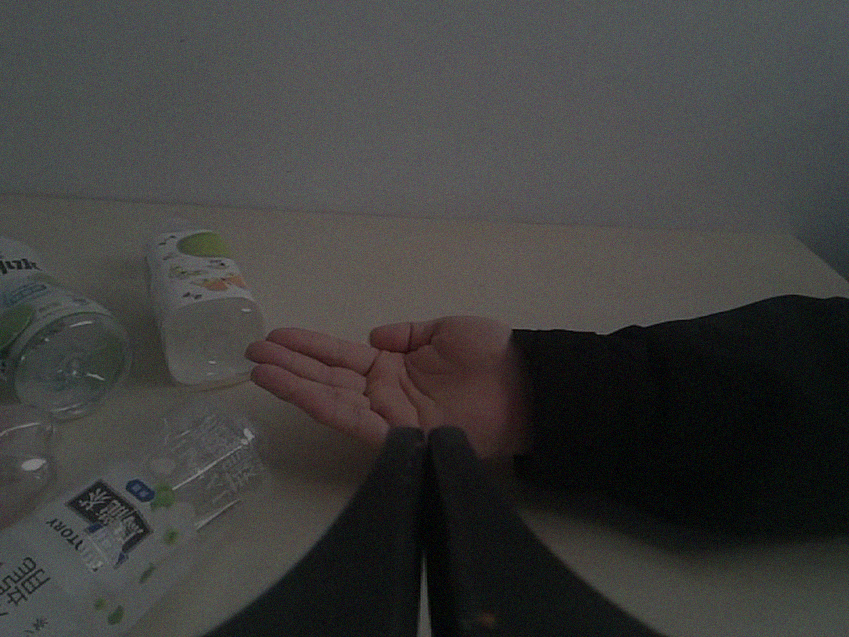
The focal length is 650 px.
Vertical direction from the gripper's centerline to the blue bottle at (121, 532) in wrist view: Down.
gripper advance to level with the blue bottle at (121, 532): 0.116m.
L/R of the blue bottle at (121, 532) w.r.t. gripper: Left.
